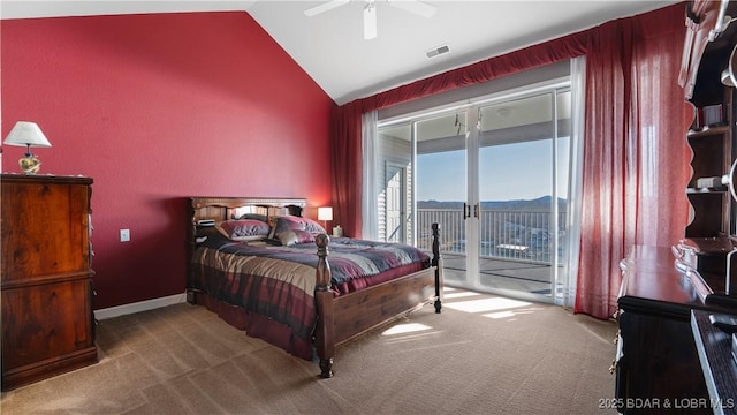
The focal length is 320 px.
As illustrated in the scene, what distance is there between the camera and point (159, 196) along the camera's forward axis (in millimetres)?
3455

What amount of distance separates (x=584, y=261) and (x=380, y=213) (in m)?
2.82

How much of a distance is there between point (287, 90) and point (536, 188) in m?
3.67

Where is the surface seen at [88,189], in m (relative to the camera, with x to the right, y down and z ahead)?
(-1.97, -0.13, 2.23)

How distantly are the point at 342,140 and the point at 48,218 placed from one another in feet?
12.4

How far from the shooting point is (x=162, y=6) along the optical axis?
10.8 ft

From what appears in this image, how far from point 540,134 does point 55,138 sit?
4.98 meters

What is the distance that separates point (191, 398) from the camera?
1832 mm

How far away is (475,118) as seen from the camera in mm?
4055

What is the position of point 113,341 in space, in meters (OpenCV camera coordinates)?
(-2.06, 1.08, 2.57)

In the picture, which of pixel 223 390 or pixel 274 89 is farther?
pixel 274 89

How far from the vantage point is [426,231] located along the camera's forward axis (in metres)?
5.36

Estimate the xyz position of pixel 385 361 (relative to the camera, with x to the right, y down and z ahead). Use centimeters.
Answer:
(12, 109, 225)

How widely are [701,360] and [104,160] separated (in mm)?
4146

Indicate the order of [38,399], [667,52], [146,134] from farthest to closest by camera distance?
[146,134]
[667,52]
[38,399]

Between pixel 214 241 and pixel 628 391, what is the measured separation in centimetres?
349

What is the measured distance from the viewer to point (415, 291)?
297 centimetres

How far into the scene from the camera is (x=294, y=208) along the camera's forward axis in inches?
184

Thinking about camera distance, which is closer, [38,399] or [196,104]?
[38,399]

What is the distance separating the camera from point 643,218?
9.15ft

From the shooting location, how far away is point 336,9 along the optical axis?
3.70 m

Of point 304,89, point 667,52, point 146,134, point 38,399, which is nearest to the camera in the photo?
point 38,399

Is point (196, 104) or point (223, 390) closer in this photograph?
point (223, 390)
